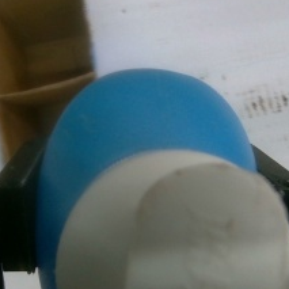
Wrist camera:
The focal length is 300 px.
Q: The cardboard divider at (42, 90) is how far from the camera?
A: 26.0 centimeters
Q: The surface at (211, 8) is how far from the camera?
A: 43.9 centimeters
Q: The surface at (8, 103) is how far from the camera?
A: 28.0 centimeters
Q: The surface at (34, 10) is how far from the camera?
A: 31.2 centimeters
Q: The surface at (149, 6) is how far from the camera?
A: 42.9 centimeters
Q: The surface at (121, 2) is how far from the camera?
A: 42.4 centimeters
